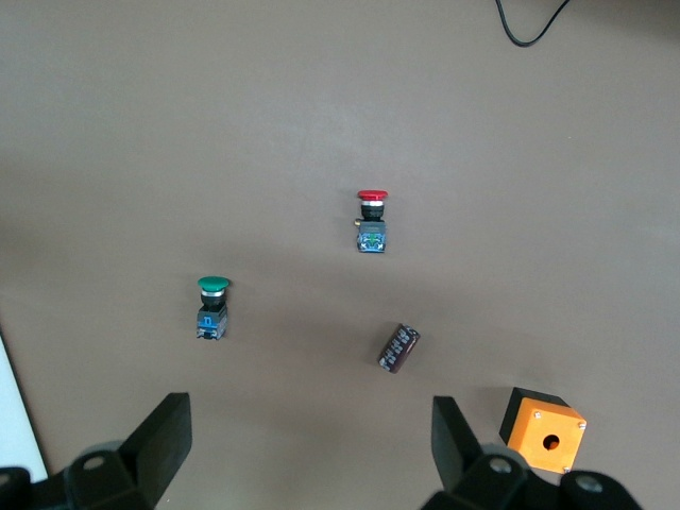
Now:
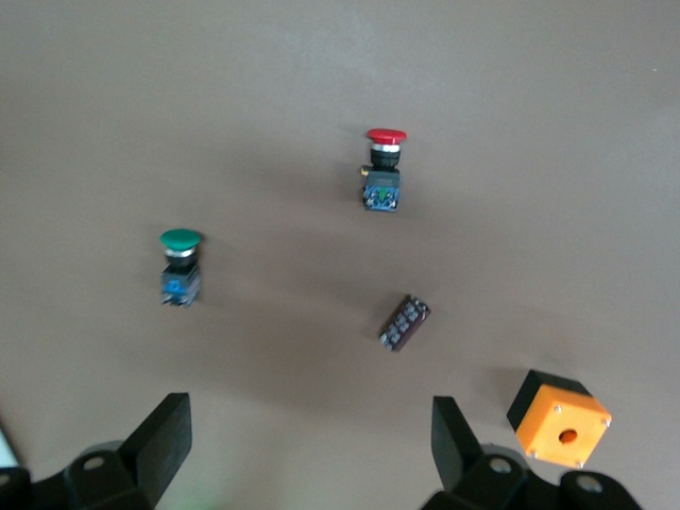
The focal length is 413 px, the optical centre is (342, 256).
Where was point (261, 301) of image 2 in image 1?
[278, 335]
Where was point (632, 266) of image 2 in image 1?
[584, 288]
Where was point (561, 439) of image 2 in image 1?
[545, 445]
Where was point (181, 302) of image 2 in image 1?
[212, 336]
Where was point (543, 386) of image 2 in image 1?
[525, 398]
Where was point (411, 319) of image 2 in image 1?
[404, 342]
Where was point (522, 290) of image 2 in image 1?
[495, 314]
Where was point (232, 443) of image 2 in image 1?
[252, 473]
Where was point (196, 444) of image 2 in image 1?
[220, 476]
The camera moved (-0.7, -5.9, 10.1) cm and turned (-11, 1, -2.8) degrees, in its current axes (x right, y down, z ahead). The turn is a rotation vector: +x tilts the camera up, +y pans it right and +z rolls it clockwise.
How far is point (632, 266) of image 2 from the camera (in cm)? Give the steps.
Match in image 1: (584, 288)
Lens distortion: small
Without the rotation = (584, 288) rotated by (11, -1, 2.8) degrees = (575, 220)
Disparity in x = 575 - 632 = -57 px
Pixels from centre = 575 - 342 = 233 px
Depth = (focal length · move right - pixels from centre · move ahead) / disparity = (413 · (-0.7) - 233 · 10.1) / (-57) = (-289.1 - 2353.3) / (-57) = -2642.4 / (-57) = 46.4 cm
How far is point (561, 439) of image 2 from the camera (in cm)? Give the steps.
Match in image 1: (545, 445)
Lens distortion: small
Without the rotation = (545, 445) rotated by (11, -1, 2.8) degrees = (516, 363)
Disparity in y = 363 - 439 = -76 px
Pixels from centre = 363 - 256 = 107 px
Depth = (focal length · move down - pixels from centre · move ahead) / disparity = (413 · (-5.9) - 107 · 10.1) / (-76) = (-2436.7 - 1080.7) / (-76) = -3517.4 / (-76) = 46.3 cm
